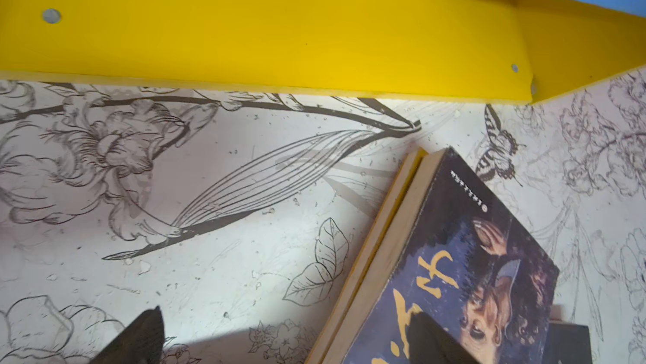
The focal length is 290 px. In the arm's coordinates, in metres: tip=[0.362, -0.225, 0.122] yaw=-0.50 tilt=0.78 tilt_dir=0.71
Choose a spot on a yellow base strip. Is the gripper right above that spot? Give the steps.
Yellow base strip: pixel (245, 35)
Spot straight below the gripper: (227, 286)
Gap right in the picture: about 0.005 m
Gap up in the picture: about 0.171 m
Picture right, in the arm's axes = (cos(yaw), sin(yaw)) = (cos(-0.50), sin(-0.50)) = (0.878, -0.479)
Picture up, in the arm's axes = (-sin(yaw), cos(yaw)) = (0.479, 0.878)
Move = gap right * picture right + gap up * picture up = 0.005 * (0.878, -0.479) + 0.171 * (0.479, 0.878) = (0.086, 0.148) m
Goal = tip + move = (0.362, -0.225) + (0.086, 0.148) = (0.448, -0.077) m
Length of the move = sqrt(0.086^2 + 0.148^2) = 0.171 m
Lined up (within 0.02 m)? 0.171 >= 0.02, so no
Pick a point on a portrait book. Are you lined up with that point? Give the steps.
Portrait book: pixel (470, 252)
Spot straight below the gripper: (227, 286)
Gap right in the picture: about 0.171 m
Gap up in the picture: about 0.019 m
Picture right, in the arm's axes = (cos(yaw), sin(yaw)) = (cos(-0.50), sin(-0.50)) = (0.878, -0.479)
Picture up, in the arm's axes = (-sin(yaw), cos(yaw)) = (0.479, 0.878)
Move = gap right * picture right + gap up * picture up = 0.171 * (0.878, -0.479) + 0.019 * (0.479, 0.878) = (0.159, -0.065) m
Goal = tip + move = (0.362, -0.225) + (0.159, -0.065) = (0.521, -0.290) m
Length of the move = sqrt(0.159^2 + (-0.065)^2) = 0.172 m
Lined up (within 0.02 m)? 0.172 >= 0.02, so no
